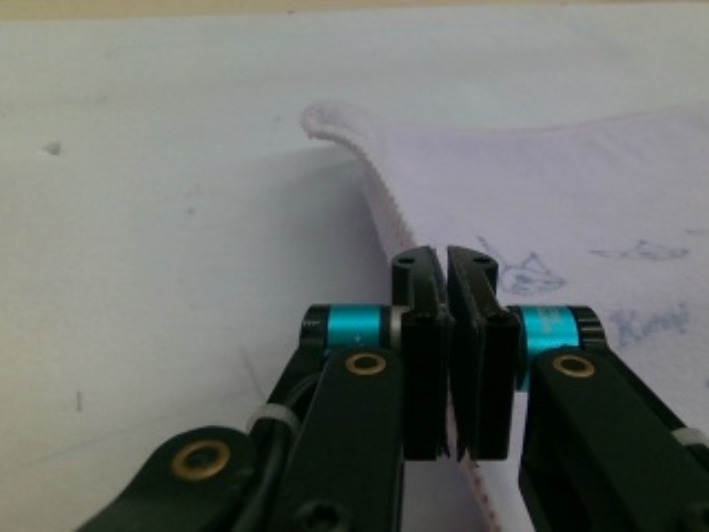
The cloth at [610, 189] to the surface at [435, 209], how far in metres?
=> Around 0.089 m
The surface at [204, 324] to the surface at [1, 96], how far in metres?
=> Around 0.135 m
The surface at [18, 147] to the surface at [36, 411], how far in metres?
=> Around 0.105 m
The surface at [138, 402] to the surface at [526, 211], how far in metres?
=> Around 0.155 m
